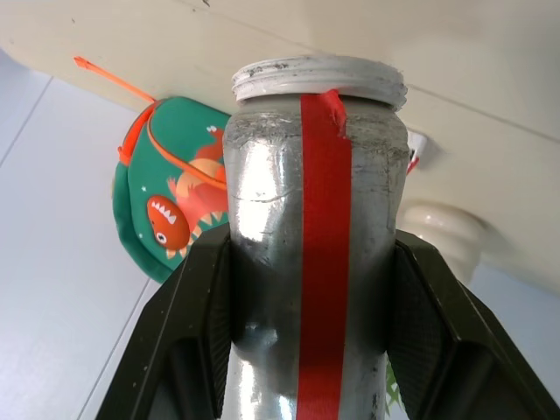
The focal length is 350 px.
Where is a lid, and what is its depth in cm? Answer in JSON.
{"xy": [359, 78], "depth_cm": 7.2}
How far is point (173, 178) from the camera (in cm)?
36.7
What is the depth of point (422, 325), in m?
0.066
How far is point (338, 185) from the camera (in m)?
0.070
